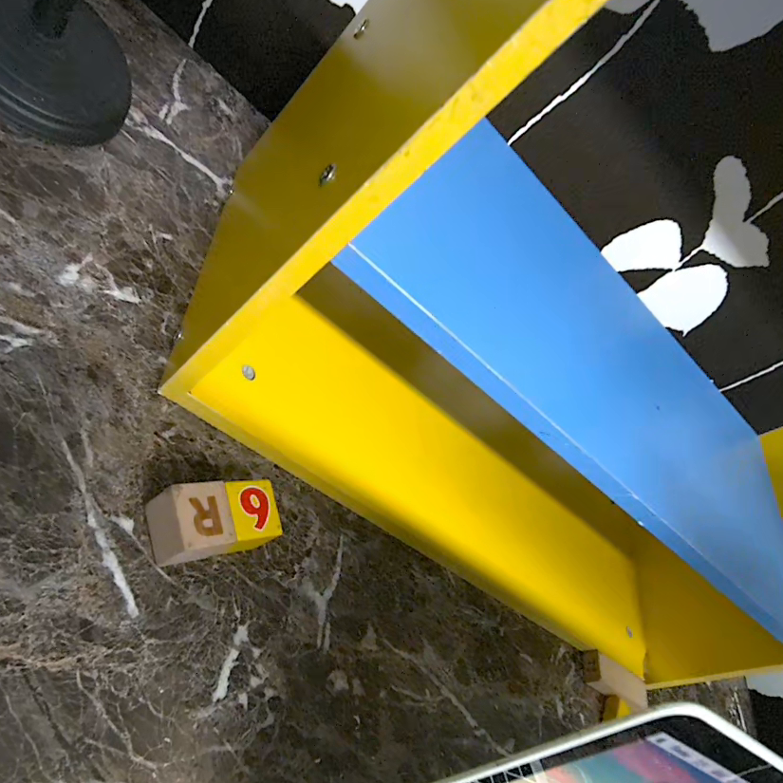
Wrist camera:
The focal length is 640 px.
will need to grip the wooden block located at <219, 516>, how wide is it
Answer in cm. Tell me briefly.
Approximately 3.2 centimetres.
length the wooden block located at <219, 516> please
Answer in cm. Tell me briefly.
Somewhere around 6.4 centimetres.
